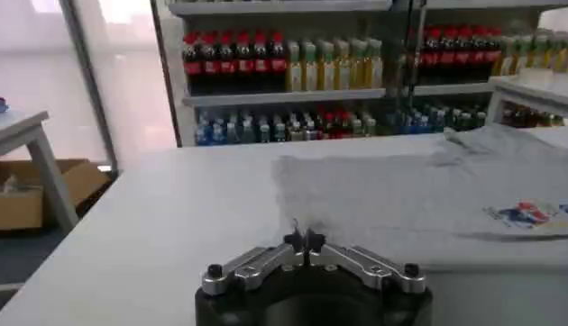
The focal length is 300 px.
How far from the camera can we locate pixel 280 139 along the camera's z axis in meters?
1.39

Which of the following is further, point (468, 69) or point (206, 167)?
point (468, 69)

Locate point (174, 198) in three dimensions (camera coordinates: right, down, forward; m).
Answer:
(-0.155, 0.050, 0.420)

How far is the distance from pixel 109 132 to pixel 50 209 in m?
0.58

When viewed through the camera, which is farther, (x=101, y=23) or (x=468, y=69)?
(x=101, y=23)

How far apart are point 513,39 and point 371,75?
26.41 inches

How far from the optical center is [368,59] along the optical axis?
1.29 meters

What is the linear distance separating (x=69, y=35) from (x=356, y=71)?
1.60 meters

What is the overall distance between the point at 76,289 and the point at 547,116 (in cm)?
197.8

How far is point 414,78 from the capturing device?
3.915ft

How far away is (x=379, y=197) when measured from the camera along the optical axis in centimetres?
40.3

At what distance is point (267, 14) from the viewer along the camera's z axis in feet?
4.71

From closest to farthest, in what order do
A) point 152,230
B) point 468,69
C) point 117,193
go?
point 152,230, point 117,193, point 468,69

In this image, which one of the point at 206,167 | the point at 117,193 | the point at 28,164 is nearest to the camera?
the point at 117,193

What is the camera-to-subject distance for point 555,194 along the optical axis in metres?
0.41

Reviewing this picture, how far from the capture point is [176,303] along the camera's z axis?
0.857ft

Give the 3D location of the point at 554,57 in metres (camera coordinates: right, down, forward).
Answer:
(1.239, -0.486, 1.355)

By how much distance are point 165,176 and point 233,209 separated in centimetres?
15.5

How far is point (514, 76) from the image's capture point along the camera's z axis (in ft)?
3.76

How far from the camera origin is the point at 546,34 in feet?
4.54

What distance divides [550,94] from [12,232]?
246.4 cm

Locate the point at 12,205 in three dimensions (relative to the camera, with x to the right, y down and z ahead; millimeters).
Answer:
(-1377, 217, 1505)

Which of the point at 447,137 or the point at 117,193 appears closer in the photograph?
the point at 117,193
